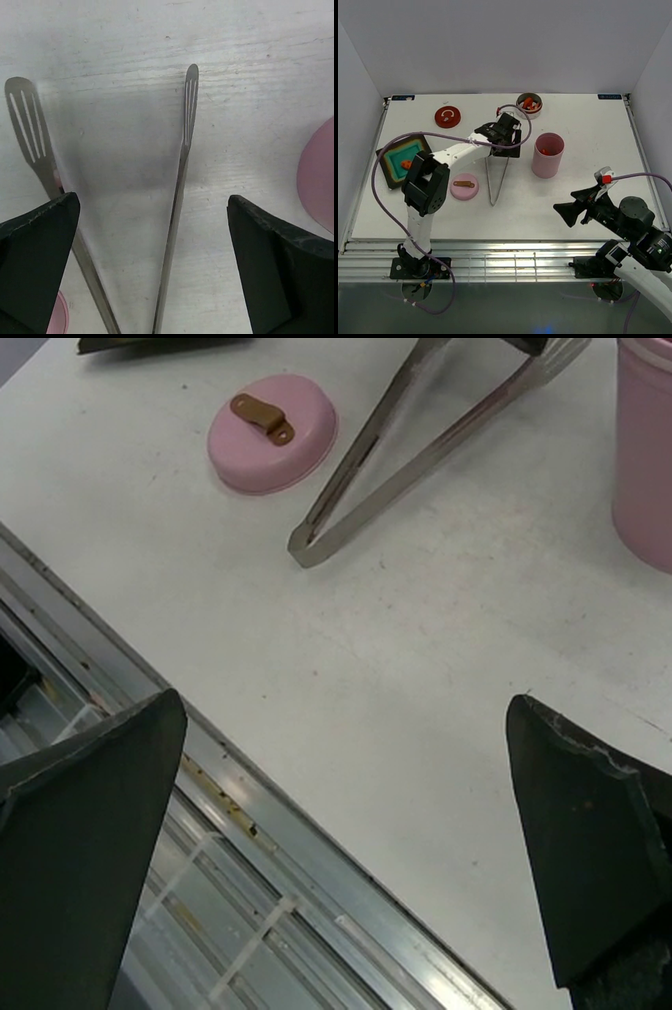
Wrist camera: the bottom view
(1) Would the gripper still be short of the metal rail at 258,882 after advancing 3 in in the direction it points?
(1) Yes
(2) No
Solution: (2) No
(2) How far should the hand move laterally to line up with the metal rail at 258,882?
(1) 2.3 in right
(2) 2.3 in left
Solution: (2) 2.3 in left
